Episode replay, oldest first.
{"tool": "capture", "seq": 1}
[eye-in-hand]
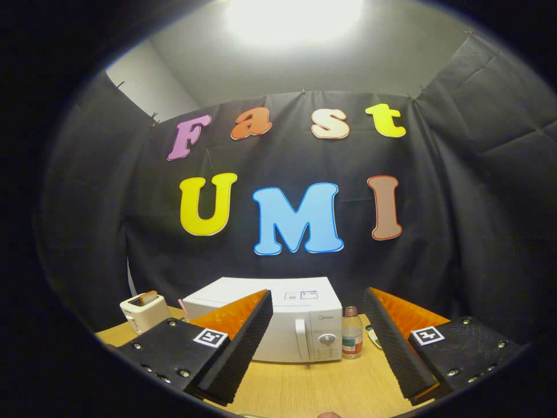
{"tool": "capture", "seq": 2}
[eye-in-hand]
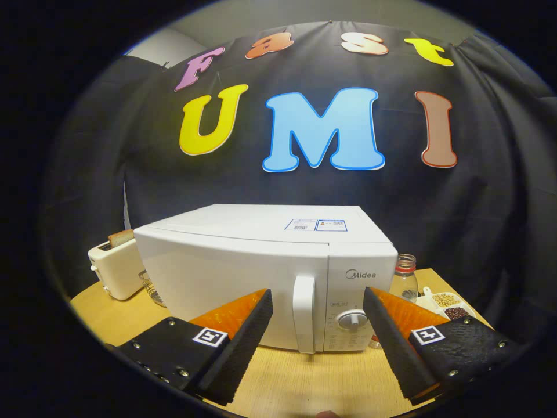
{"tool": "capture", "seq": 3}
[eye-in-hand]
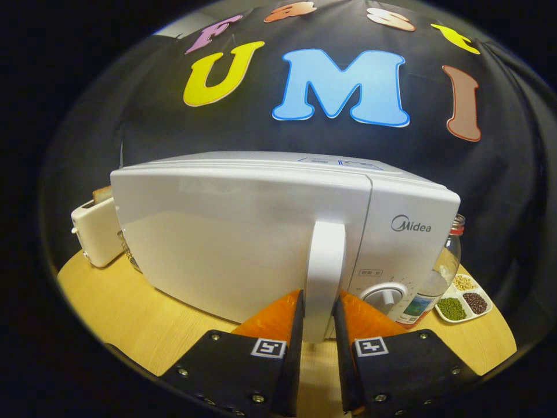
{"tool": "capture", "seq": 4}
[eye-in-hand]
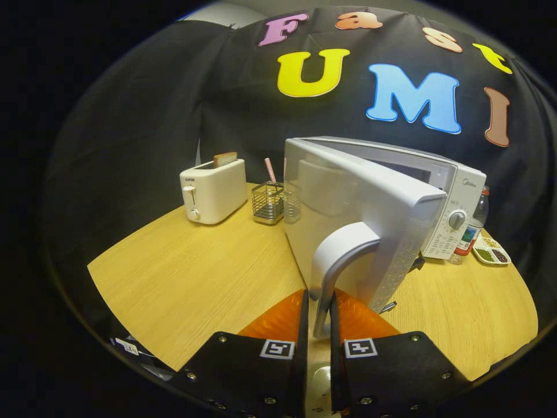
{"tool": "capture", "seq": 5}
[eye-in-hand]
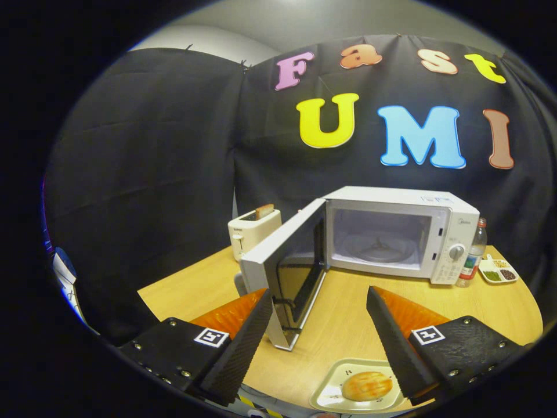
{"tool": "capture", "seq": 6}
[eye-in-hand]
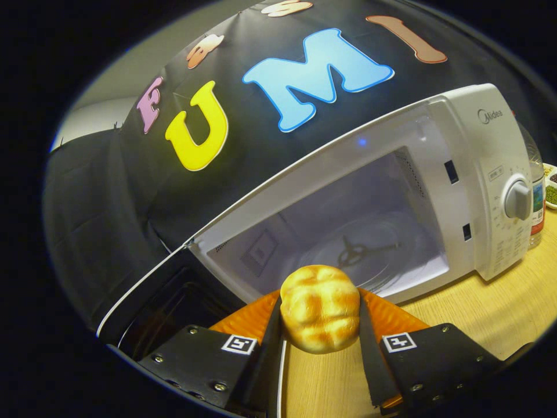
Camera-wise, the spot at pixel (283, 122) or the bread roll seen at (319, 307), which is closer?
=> the bread roll seen at (319, 307)
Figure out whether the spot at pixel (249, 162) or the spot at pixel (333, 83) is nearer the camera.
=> the spot at pixel (333, 83)
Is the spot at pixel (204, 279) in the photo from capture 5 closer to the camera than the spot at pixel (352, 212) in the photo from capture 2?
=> nope
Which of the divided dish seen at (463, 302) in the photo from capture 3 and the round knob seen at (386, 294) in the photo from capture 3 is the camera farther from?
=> the divided dish
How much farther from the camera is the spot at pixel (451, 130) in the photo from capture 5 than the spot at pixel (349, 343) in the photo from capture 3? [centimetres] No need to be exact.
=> 37 cm
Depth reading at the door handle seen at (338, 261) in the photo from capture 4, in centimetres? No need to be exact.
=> 10 cm
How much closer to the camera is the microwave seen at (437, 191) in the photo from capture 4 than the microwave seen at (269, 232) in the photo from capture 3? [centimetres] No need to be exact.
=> 5 cm
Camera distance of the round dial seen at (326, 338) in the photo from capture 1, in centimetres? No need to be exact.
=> 32 cm
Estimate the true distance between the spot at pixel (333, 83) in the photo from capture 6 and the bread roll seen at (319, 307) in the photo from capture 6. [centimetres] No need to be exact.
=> 51 cm
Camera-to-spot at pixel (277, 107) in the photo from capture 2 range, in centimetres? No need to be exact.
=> 52 cm
